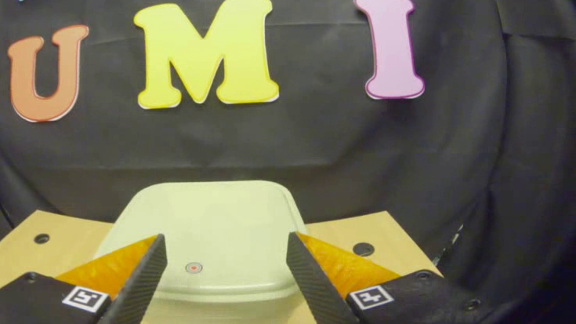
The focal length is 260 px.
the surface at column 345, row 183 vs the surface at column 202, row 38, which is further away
The surface at column 345, row 183, it's more distant.
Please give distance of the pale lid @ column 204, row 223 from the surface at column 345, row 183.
Approximately 19.4 inches.
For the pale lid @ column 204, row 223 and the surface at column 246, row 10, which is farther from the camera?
The more distant is the surface at column 246, row 10.
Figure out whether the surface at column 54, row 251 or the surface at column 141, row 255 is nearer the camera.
The closer one is the surface at column 141, row 255.
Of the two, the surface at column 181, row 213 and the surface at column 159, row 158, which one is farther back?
Probably the surface at column 159, row 158.
